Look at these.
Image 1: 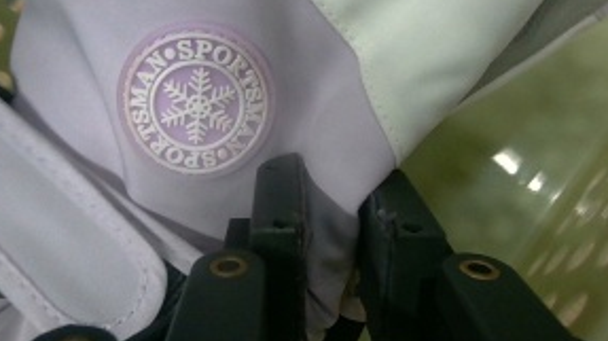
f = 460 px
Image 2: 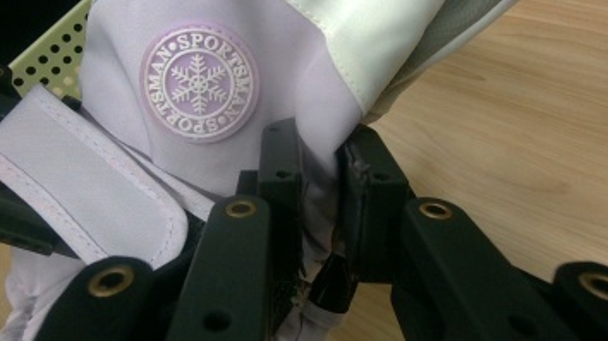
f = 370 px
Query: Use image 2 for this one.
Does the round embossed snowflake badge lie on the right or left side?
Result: left
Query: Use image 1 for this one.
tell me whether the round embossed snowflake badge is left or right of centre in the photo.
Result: left
